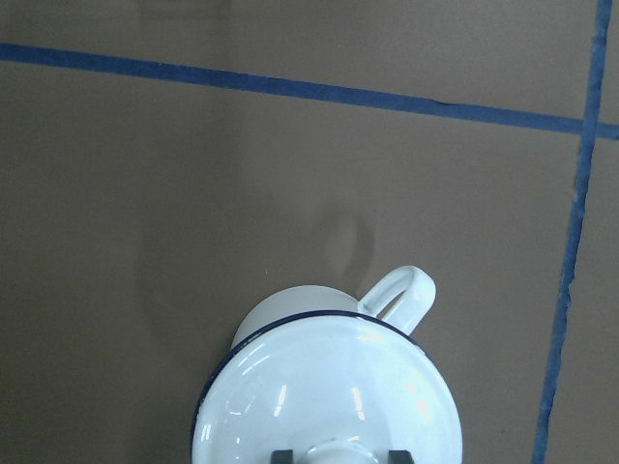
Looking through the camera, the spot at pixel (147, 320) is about twenty-eight centimetres away.
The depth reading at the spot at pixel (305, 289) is twenty-seven centimetres.
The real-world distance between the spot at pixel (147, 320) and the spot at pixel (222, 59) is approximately sixteen centimetres.
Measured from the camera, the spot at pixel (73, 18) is twenty-six centimetres away.
